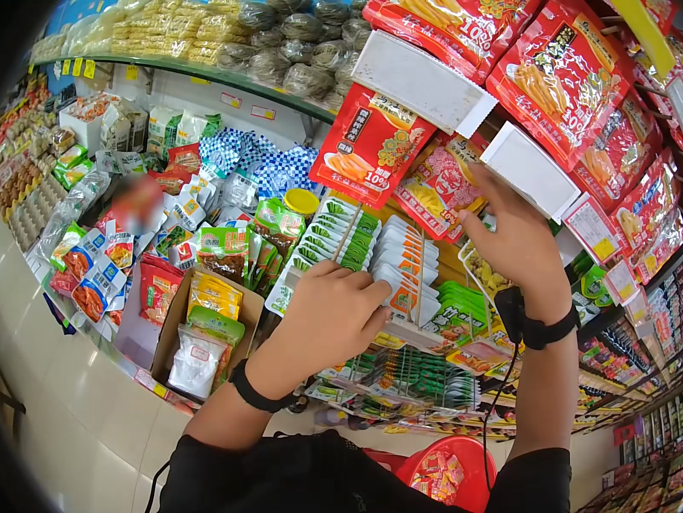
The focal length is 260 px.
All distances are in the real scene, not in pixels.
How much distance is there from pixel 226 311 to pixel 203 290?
0.07 m

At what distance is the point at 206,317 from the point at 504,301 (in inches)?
21.93

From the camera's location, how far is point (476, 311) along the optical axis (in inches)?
16.97

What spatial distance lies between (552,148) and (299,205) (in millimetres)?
625

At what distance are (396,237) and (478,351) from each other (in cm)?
24.6

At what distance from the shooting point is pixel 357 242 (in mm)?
431

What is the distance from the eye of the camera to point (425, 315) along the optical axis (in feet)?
1.35

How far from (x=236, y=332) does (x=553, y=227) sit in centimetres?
61.3

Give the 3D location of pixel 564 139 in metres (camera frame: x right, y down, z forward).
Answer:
(0.187, -0.103, 0.147)

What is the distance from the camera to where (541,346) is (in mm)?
202

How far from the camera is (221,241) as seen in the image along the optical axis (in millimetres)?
594

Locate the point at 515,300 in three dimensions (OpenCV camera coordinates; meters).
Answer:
(0.196, 0.051, 0.249)

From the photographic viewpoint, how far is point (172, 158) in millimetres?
830

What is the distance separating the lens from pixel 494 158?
0.527ft

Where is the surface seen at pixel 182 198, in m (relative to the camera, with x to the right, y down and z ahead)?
(-0.500, -0.179, 0.698)

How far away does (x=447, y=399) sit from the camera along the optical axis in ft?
2.07

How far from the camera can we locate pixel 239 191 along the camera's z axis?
82.2 cm
